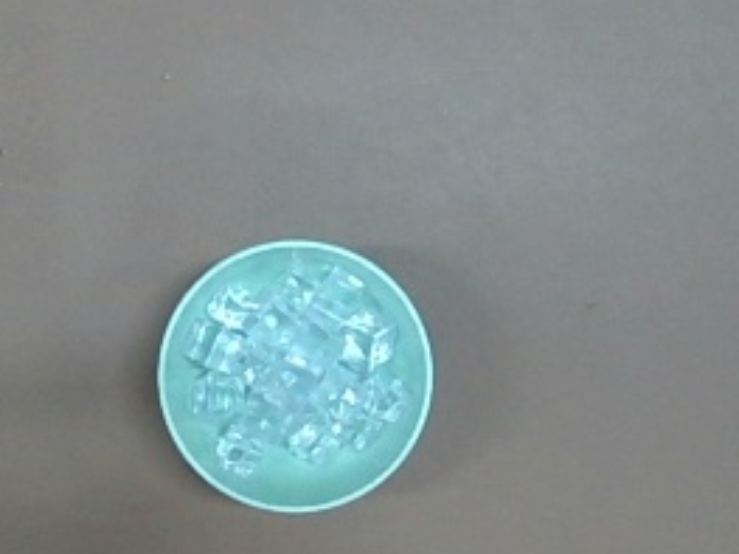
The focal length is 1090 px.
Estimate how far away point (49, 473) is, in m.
0.592
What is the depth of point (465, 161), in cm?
57.2
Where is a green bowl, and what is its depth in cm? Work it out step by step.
Position in the image: (299, 375)
Opposite edges: (158, 376), (434, 376)
Size in pixels = 434 - 158 = 276 px
Real size ≈ 13.7 cm
Depth = focal length × real size / size in pixels = 1090 × 13.7 / 276 = 54.1 cm
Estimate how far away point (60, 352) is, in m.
0.585
